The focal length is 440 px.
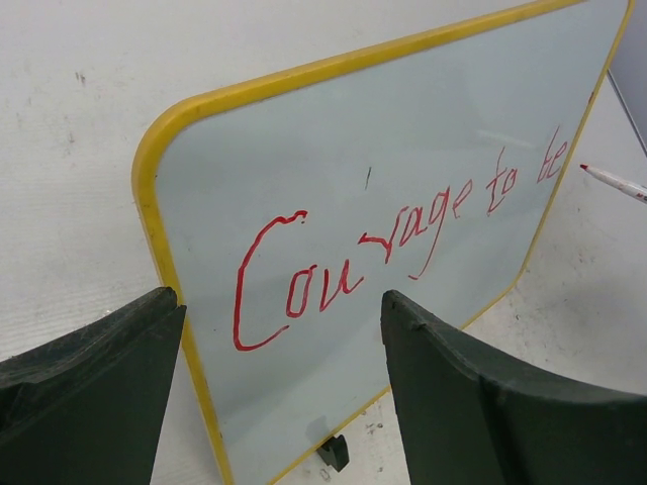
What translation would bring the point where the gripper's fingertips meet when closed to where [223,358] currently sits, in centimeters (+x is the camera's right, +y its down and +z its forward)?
(-3.0, 3.4, 4.9)

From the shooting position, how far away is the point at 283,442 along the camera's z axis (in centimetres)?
28.7

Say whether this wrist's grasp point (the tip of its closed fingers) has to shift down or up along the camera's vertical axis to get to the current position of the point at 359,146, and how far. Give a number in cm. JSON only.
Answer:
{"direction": "up", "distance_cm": 6.0}

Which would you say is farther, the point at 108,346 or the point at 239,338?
the point at 239,338

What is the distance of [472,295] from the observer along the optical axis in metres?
0.392

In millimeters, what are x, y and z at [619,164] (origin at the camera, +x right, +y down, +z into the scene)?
(446, -118, 689)

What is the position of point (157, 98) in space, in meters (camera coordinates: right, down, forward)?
(-0.150, -0.130, 0.385)

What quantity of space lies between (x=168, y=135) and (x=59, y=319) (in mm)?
240

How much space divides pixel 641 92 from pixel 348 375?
807 millimetres

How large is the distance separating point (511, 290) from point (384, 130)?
36.8 cm

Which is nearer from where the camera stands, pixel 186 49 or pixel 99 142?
pixel 99 142

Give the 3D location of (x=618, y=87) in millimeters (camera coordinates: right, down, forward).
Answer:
(531, -280, 825)

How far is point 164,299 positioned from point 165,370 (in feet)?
0.070

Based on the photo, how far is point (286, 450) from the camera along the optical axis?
297 mm

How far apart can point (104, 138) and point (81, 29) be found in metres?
0.108

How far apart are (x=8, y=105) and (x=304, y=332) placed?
299 mm

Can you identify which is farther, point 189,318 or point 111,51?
point 111,51

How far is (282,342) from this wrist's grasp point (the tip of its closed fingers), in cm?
8.2

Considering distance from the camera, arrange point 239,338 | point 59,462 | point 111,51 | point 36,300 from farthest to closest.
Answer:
point 111,51 → point 36,300 → point 239,338 → point 59,462

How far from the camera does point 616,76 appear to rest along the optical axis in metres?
0.826

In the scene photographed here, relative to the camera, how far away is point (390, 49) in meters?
0.174

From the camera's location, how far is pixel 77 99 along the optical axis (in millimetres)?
353

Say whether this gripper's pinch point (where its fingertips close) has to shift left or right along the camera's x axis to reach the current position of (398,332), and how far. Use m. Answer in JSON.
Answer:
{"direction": "right", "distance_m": 0.037}

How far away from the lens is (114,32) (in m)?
0.385

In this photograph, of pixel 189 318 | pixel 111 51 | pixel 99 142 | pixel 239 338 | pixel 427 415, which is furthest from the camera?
pixel 111 51

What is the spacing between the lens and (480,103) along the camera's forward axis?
0.239 m

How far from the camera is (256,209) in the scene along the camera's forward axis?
16.5 centimetres
